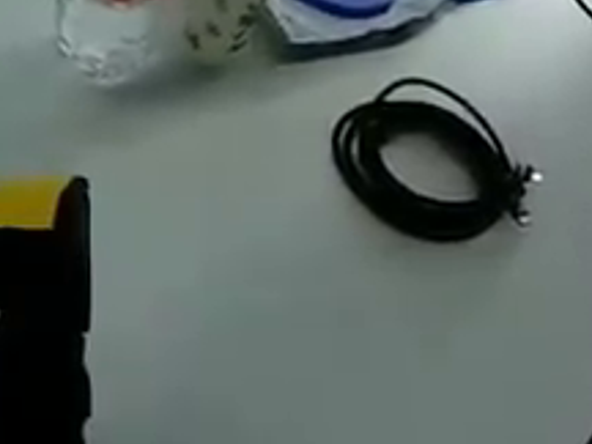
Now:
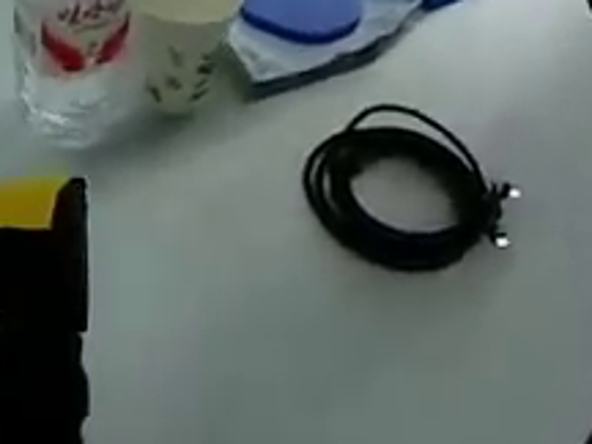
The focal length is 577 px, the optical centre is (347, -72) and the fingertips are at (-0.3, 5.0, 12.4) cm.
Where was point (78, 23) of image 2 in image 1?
out of view
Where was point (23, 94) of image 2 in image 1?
[62, 30]
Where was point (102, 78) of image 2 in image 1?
[147, 13]
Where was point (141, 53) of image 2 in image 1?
out of view
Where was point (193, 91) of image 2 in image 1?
[232, 42]
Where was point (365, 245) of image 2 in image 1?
[392, 211]
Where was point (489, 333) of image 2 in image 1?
[506, 308]
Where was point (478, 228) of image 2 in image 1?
[500, 206]
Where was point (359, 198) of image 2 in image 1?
[388, 165]
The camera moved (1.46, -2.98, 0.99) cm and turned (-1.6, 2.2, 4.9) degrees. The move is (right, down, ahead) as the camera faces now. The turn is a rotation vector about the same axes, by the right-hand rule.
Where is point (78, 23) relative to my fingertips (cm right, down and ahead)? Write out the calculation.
Same point in image 1: out of view, so can't triangulate
Estimated depth ~ 22.9 cm
Right of the camera ~ -11.7 cm
Down from the camera ~ 4.1 cm
From the fingertips = (right, down, depth) - fingertips = (-11.7, 4.1, 22.9) - (-0.3, 5.0, 12.4) = (-11.4, -0.9, 10.5) cm
Between the fingers? no
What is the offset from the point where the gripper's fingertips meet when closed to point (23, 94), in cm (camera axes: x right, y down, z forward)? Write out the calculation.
Same point in image 1: (62, 30)
Lens distortion: too large to triangulate
Estimated depth ~ 25.8 cm
Right of the camera ~ -16.9 cm
Down from the camera ~ 8.6 cm
From the fingertips = (right, down, depth) - fingertips = (-16.9, 8.6, 25.8) - (-0.3, 5.0, 12.4) = (-16.6, 3.6, 13.4) cm
Between the fingers? no
